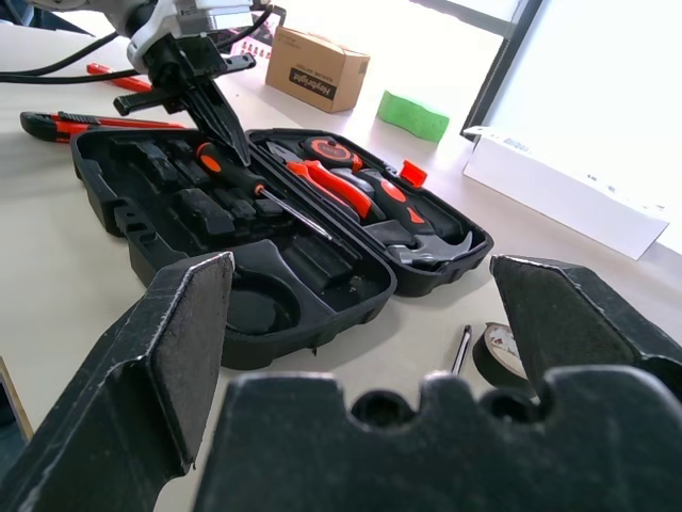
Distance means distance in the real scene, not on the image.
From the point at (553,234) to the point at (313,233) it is 35.3 centimetres.
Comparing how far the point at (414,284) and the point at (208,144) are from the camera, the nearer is the point at (414,284).
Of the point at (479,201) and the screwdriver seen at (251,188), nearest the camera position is the screwdriver seen at (251,188).
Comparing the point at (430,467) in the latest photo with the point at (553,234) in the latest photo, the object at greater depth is the point at (553,234) in the latest photo.
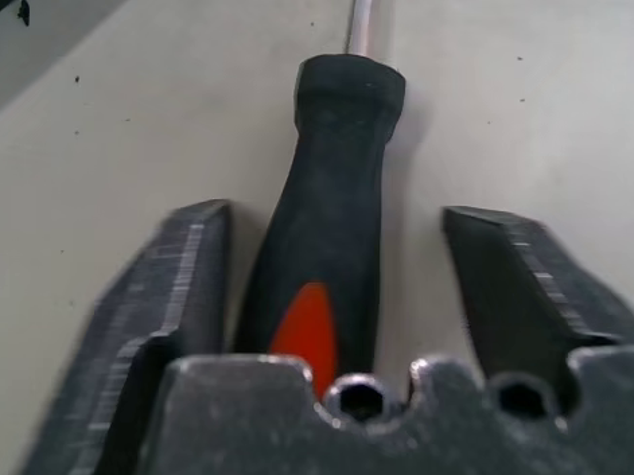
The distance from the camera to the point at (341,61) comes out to 10.4 centimetres.
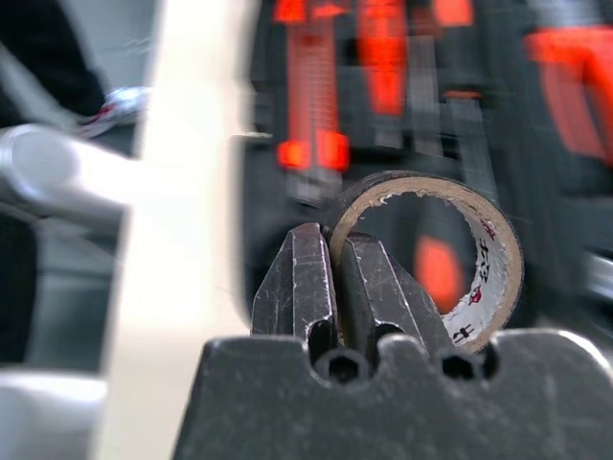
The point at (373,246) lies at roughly 8.1 centimetres from the camera.
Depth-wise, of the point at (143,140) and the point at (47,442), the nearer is the point at (143,140).
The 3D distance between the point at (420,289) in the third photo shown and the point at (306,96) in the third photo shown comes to 15.9 centimetres.
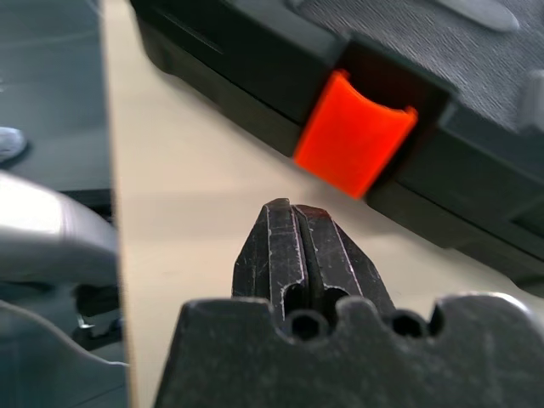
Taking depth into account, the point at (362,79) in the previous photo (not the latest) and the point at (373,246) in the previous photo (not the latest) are 15.5 centimetres apart.
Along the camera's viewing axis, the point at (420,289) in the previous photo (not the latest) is 6.8 centimetres out.
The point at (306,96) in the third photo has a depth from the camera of 20.4 centimetres.
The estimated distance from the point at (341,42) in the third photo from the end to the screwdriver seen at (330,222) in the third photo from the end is 4.8 centimetres.
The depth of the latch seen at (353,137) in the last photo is 10.9 centimetres.
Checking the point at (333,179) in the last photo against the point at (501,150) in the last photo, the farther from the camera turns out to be the point at (333,179) in the last photo.
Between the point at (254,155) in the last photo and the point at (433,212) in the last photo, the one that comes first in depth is the point at (433,212) in the last photo.
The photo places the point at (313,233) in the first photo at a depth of 32.0 centimetres.
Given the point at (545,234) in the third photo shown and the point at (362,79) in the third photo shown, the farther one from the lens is the point at (362,79) in the third photo shown.
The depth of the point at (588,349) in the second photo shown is 6.5 centimetres.
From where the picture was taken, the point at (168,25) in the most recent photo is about 13.0 centimetres away.
